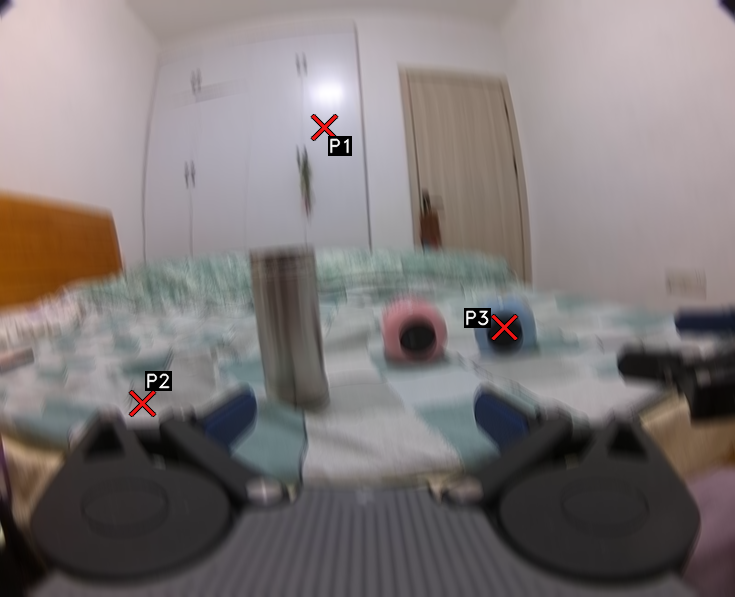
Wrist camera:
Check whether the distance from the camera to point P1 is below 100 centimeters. no
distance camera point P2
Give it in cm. The depth is 28.7 centimeters.
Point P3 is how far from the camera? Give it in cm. About 39.9 centimeters from the camera.
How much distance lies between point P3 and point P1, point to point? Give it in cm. I get 229.7 centimeters.
